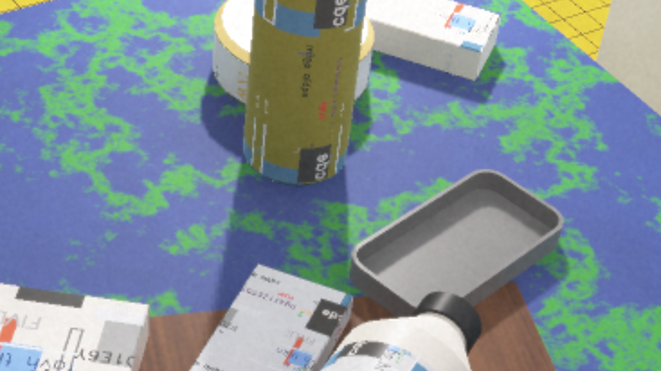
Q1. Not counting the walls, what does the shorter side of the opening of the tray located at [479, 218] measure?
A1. 5 centimeters.

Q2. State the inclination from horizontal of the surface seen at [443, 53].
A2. 89°.

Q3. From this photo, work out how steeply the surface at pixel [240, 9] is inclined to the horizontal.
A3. 0°.

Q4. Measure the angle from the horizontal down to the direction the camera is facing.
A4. 40°.

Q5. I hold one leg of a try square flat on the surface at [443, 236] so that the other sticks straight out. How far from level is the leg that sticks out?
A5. 90°.

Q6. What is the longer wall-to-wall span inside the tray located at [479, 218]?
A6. 10 centimeters.

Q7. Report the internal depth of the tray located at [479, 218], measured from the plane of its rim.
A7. 1 centimeter.

